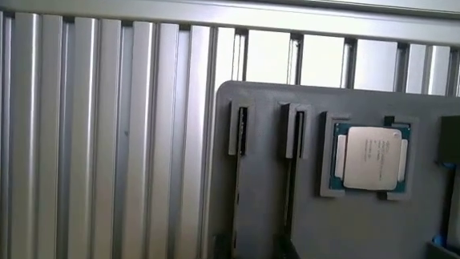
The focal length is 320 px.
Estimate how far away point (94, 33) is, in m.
0.220
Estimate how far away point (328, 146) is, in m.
0.212
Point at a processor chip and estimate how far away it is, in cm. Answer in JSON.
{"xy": [373, 148], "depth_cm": 21.1}
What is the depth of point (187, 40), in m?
0.225
